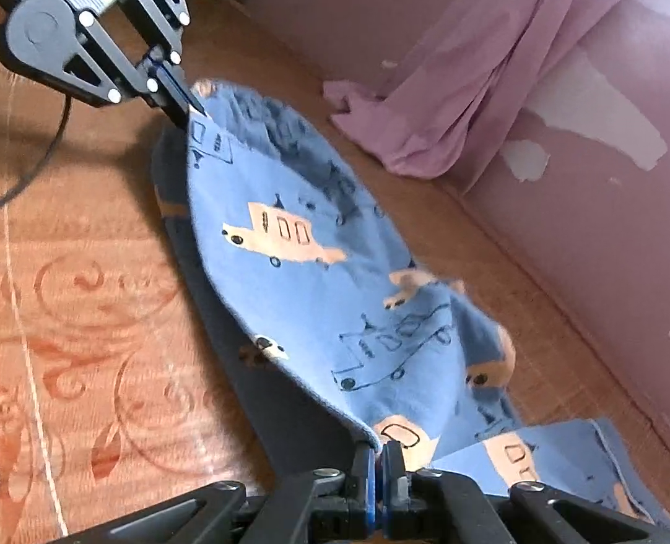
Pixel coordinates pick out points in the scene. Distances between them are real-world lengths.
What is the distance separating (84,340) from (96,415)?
0.036 metres

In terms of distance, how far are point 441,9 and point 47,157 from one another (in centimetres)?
77.6

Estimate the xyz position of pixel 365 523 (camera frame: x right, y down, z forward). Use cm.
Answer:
(0.6, 5.1, 8.5)

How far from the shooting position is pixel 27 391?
0.481 ft

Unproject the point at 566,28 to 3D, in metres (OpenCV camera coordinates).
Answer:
(0.328, -0.381, 0.562)

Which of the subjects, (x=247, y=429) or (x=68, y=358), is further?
(x=247, y=429)

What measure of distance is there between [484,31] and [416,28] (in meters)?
0.228

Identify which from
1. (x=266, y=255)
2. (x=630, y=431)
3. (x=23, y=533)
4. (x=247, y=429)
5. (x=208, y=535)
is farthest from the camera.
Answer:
(x=630, y=431)

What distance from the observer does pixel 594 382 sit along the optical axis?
407 millimetres

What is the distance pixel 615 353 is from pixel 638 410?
110 mm

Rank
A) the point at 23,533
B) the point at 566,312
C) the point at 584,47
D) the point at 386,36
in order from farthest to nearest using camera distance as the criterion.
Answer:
the point at 386,36 > the point at 584,47 > the point at 566,312 > the point at 23,533

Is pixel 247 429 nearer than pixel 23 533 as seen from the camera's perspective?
No

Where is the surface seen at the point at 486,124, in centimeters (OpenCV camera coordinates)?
(22.3, -23.0, 65.6)

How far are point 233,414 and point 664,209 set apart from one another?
1.987ft

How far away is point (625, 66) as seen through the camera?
1.798ft

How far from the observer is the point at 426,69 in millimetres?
687

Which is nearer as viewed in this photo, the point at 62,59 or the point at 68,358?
the point at 68,358

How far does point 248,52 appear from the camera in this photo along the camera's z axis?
71.7 centimetres

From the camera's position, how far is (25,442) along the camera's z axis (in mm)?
133

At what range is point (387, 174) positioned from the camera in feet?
1.805

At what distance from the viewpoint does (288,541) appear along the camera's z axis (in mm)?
63

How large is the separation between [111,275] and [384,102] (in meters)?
0.599

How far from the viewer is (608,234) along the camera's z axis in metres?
0.569
